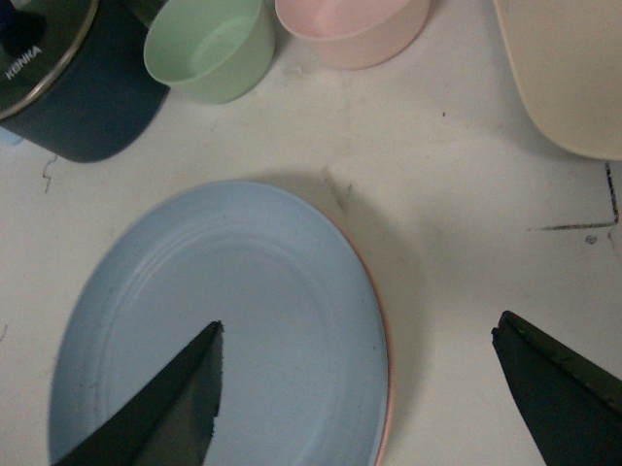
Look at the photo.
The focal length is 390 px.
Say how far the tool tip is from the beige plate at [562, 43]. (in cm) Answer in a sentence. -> Distance from the claw tips to the beige plate is estimated at 23.7 cm.
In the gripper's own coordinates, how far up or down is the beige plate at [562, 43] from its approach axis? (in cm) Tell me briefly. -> Go 5.6 cm up.
